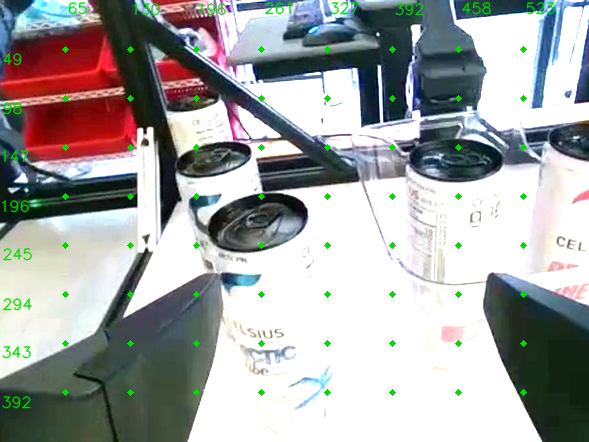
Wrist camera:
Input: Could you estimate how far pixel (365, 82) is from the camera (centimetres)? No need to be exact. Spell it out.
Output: One hundred seventeen centimetres
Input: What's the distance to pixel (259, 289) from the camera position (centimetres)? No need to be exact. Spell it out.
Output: Twenty-three centimetres
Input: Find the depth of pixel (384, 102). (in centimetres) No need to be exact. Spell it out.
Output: One hundred twelve centimetres
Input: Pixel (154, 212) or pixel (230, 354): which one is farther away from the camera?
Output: Pixel (154, 212)
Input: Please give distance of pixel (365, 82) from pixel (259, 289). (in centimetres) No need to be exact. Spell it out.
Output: One hundred five centimetres
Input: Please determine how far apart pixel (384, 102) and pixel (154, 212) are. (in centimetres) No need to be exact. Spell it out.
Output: Seventy-seven centimetres
